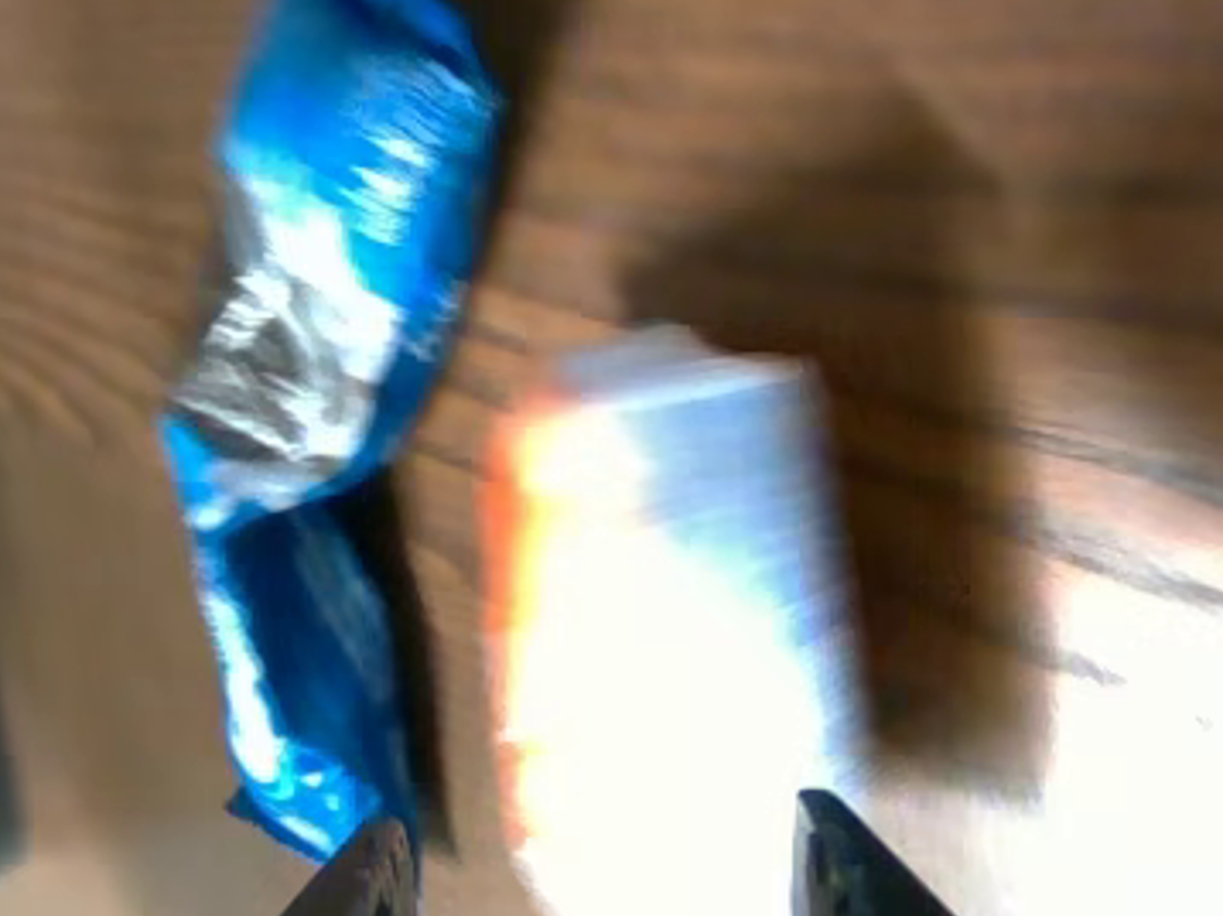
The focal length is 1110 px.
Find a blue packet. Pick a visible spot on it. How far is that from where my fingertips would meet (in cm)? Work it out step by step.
Where the fingertips would meet: at (568, 898), depth ≈ 9.5 cm
Blue packet: at (356, 141), depth ≈ 15.3 cm
Forward = object depth - fingertip depth = 15.3 - 9.5 = 5.8 cm
Right of the fingertips ≈ -2.9 cm
Down from the fingertips ≈ -8.3 cm
Distance = sqrt(forward^2 + right^2 + down^2) = sqrt(5.8^2 + (-2.9)^2 + (-8.3)^2) = 10.5 cm
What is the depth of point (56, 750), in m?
0.410
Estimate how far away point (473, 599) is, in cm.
20.6
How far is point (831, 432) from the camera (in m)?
0.143
